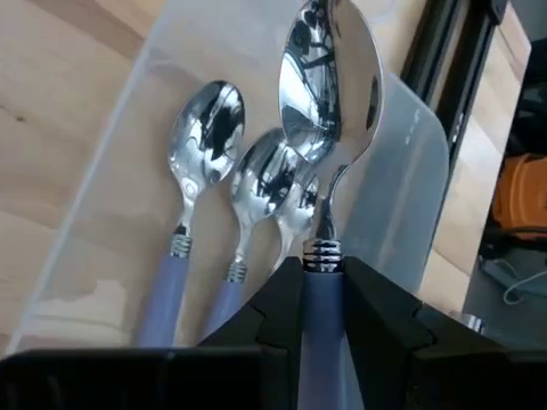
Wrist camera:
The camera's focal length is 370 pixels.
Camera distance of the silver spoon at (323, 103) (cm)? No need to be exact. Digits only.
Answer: 10
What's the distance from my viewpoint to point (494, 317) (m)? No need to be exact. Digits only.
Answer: 2.14
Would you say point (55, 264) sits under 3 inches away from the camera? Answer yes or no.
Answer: No
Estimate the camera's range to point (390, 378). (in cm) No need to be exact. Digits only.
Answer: 7
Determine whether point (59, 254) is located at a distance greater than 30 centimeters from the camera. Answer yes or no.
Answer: No
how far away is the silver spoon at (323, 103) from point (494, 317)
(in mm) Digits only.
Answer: 2519
